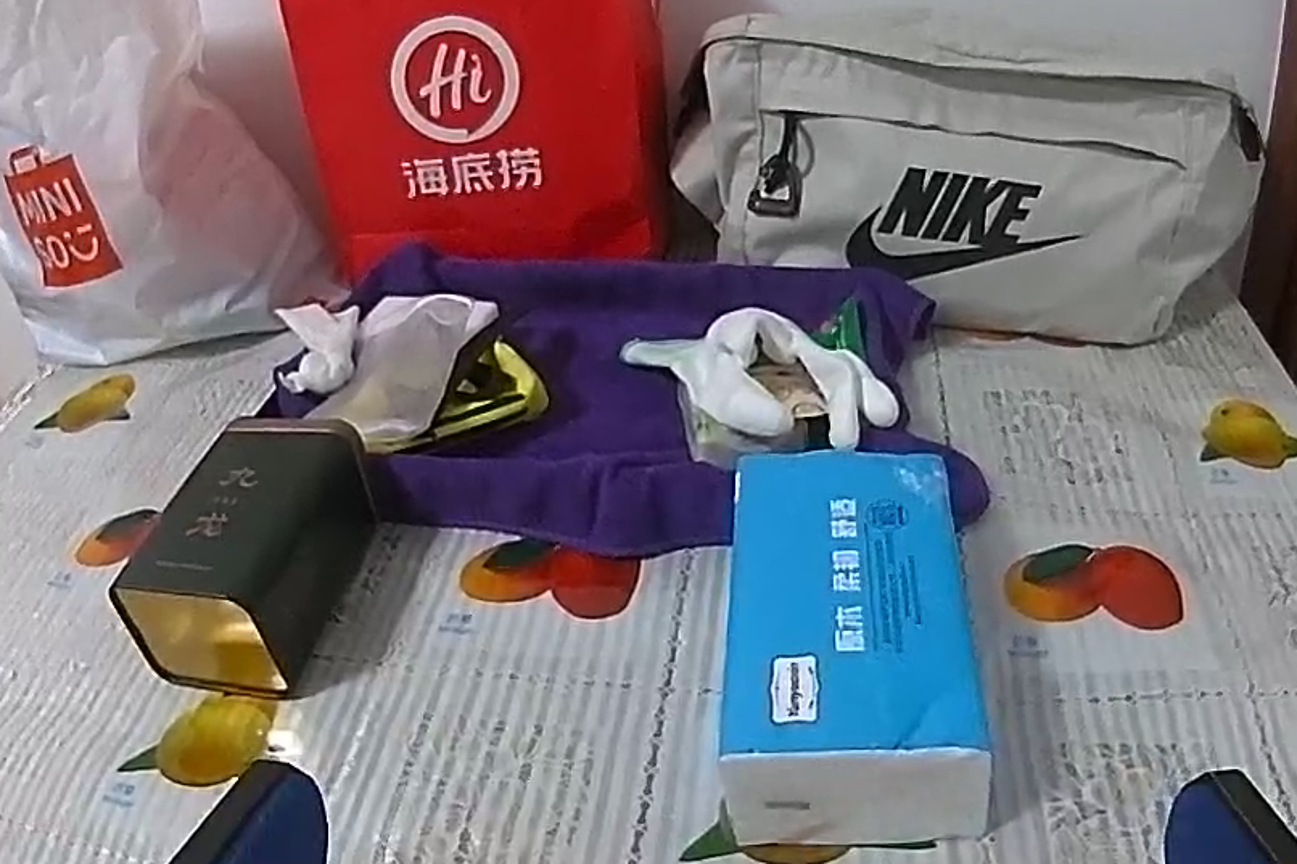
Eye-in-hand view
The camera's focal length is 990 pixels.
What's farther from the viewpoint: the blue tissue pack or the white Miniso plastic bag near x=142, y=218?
the white Miniso plastic bag
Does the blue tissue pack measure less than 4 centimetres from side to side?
no
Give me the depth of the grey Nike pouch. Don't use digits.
fifty-five centimetres
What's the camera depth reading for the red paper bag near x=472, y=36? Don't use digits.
fifty-five centimetres
